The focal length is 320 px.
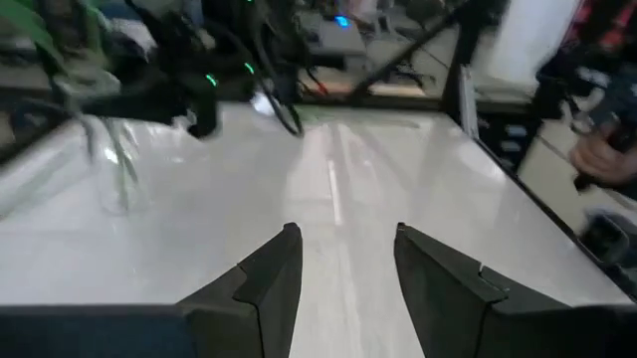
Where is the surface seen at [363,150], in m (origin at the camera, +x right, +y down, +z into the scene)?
(0.072, -0.053, 0.548)

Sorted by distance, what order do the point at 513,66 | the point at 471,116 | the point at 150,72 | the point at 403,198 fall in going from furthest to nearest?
the point at 513,66
the point at 471,116
the point at 403,198
the point at 150,72

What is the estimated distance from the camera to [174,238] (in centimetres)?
34.7

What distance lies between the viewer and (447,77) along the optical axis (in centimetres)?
68.9

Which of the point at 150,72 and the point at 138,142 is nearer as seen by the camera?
the point at 150,72

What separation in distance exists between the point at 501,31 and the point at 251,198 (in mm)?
4125

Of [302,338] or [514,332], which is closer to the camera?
[514,332]

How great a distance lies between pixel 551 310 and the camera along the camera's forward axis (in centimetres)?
4.4

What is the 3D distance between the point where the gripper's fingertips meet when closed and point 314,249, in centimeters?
24.9

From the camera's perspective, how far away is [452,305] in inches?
2.72

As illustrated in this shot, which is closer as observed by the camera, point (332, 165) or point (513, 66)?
point (332, 165)

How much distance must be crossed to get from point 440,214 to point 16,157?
58.5cm

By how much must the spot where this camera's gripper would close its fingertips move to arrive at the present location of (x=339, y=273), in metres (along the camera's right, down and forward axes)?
(0.009, 0.074, 0.216)

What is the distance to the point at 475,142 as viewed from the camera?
0.613 meters

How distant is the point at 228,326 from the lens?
0.044m

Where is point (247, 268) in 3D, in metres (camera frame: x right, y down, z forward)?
(-0.017, 0.020, 0.073)

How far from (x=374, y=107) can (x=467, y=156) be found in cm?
23.0

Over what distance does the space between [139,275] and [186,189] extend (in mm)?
140

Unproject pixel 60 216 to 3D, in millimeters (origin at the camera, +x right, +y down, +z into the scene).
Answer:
(-295, 39, 360)

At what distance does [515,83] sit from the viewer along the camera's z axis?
3.678 m

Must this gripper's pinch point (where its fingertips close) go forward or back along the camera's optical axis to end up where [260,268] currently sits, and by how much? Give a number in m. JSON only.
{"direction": "back", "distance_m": 0.037}

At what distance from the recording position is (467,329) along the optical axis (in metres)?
0.063

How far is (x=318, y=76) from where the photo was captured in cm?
77.1

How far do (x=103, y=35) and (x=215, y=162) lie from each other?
0.670 ft

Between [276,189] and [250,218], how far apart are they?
66 millimetres

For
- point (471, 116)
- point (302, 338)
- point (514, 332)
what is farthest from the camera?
point (471, 116)

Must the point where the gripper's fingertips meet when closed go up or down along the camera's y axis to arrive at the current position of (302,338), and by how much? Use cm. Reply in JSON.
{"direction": "down", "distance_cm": 11.1}
